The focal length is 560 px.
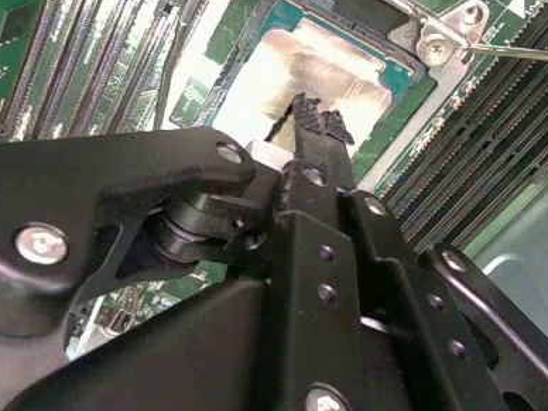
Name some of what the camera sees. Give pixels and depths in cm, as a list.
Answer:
- cpu (346, 64): 15.6 cm

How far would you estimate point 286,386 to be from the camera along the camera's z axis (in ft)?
0.209

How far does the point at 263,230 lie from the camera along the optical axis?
115 mm

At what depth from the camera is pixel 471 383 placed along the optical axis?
0.263 ft

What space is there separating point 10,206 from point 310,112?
0.099 metres

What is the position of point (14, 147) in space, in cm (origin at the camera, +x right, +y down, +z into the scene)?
(-3.8, -0.9, 8.1)

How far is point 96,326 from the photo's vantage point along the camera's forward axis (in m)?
0.231

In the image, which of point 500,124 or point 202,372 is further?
point 500,124

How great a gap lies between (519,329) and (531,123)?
87 millimetres

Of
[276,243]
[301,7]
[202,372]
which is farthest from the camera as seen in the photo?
[301,7]

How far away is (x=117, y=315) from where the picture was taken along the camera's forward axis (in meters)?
0.222

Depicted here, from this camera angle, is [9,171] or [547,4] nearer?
[9,171]

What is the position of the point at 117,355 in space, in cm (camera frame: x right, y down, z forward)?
(-1.8, 1.7, 6.5)

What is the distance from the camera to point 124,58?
0.160m

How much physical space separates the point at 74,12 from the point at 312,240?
103 millimetres

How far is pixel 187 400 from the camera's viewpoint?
0.064 metres

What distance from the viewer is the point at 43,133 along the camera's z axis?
174 mm

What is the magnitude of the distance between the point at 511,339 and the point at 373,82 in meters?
0.082
